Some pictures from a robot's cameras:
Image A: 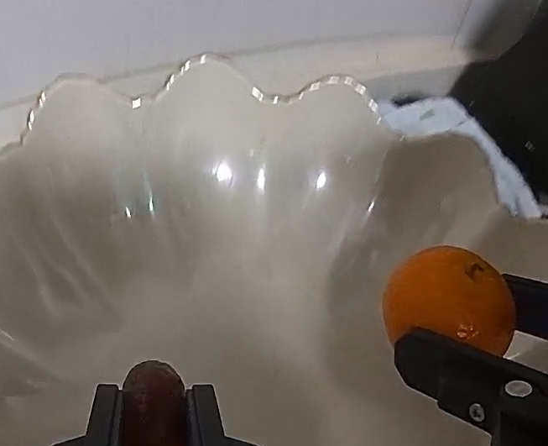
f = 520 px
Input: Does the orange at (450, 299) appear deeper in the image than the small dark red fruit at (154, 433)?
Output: yes
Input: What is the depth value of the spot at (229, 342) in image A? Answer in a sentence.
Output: Looking through the camera, the spot at (229, 342) in image A is about 20.0 centimeters away.
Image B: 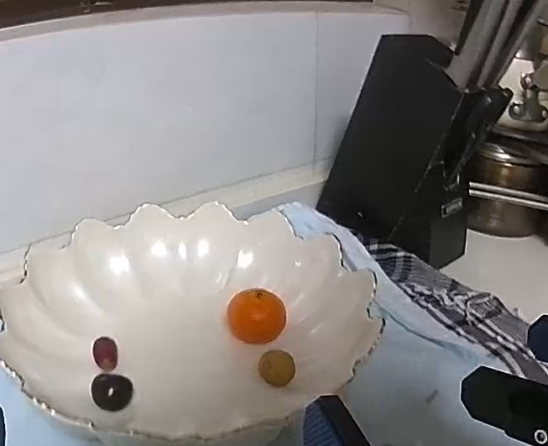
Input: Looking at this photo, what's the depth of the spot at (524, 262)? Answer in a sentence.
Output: From where the picture was taken, the spot at (524, 262) is about 57.9 centimeters away.
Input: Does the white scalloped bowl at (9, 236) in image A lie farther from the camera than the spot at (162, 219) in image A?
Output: no
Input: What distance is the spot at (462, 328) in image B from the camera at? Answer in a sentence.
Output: The spot at (462, 328) in image B appears at a camera distance of 45.8 centimeters.
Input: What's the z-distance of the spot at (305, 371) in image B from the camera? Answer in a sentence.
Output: The photo places the spot at (305, 371) in image B at a depth of 37.5 centimeters.
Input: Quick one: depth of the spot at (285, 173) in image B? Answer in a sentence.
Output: The spot at (285, 173) in image B is at a depth of 62.1 centimeters.
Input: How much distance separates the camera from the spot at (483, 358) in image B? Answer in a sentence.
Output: The spot at (483, 358) in image B has a depth from the camera of 39.5 centimeters.
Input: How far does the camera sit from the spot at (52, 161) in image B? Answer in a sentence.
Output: The distance from the camera to the spot at (52, 161) in image B is 42.3 centimeters.
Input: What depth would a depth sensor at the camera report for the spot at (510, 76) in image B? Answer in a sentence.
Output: The spot at (510, 76) in image B is at a depth of 56.1 centimeters.
